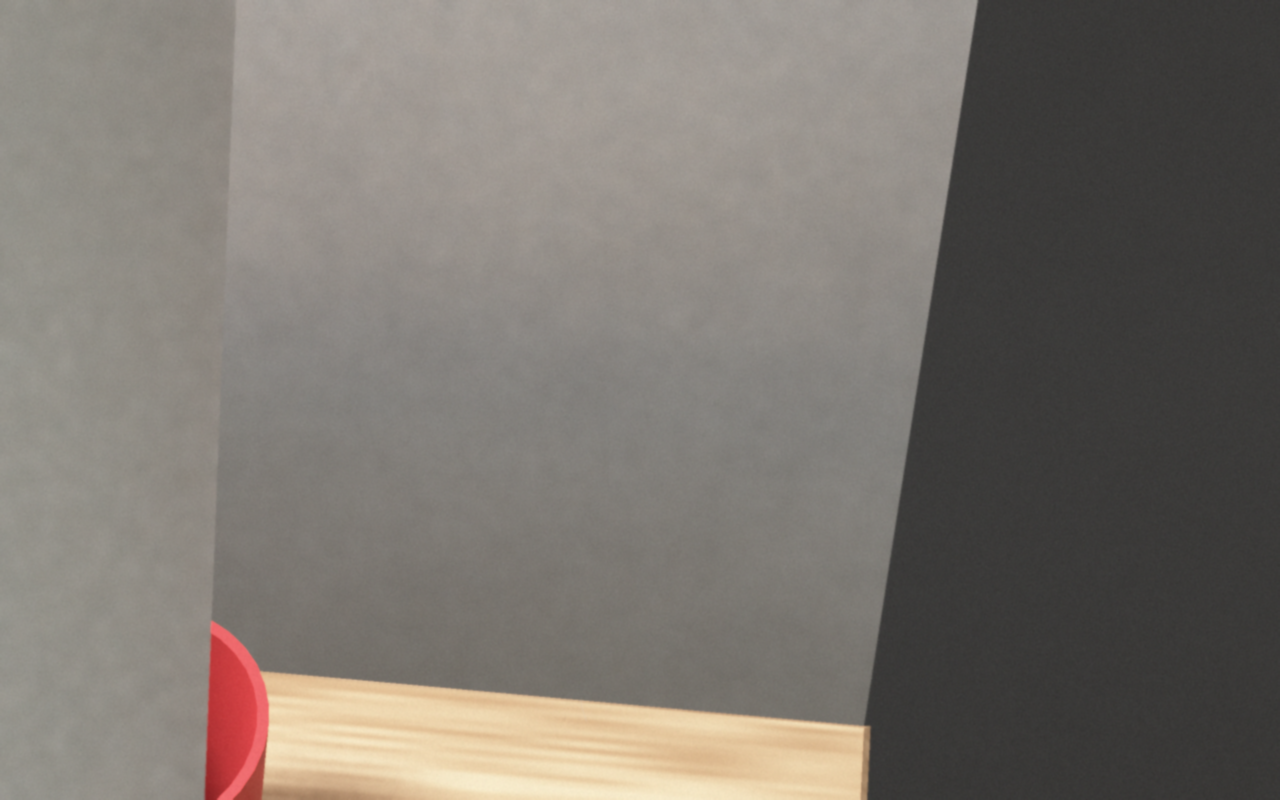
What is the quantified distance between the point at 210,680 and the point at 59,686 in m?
0.425

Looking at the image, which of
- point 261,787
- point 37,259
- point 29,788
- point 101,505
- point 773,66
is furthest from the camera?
point 773,66

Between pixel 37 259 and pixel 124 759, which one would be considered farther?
pixel 124 759

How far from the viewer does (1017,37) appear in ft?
6.794

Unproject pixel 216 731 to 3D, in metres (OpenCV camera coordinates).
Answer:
(-0.115, 0.090, 0.716)

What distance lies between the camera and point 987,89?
203.3cm

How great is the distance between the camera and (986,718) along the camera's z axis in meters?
1.672

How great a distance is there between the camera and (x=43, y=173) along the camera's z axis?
0.232 metres

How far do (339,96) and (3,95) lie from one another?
1.826 feet

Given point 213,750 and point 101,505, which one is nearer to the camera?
point 101,505

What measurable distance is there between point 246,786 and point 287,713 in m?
0.104

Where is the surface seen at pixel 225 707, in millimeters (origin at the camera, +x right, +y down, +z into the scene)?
(-111, 82, 705)

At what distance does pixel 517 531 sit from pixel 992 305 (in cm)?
100.8

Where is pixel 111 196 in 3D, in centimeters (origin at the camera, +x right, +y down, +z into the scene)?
(-4.8, -1.8, 23.9)

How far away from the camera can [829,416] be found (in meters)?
0.870

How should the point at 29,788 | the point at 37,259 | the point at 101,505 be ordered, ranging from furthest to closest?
the point at 29,788 > the point at 101,505 > the point at 37,259

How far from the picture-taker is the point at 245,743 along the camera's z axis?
2.301 feet

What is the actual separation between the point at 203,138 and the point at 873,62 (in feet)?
1.689

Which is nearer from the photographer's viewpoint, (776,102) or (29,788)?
(29,788)

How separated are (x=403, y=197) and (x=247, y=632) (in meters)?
0.258

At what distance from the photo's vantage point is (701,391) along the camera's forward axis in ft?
2.841

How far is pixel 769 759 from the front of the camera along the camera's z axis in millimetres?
761

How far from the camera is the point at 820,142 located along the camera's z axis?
2.534ft
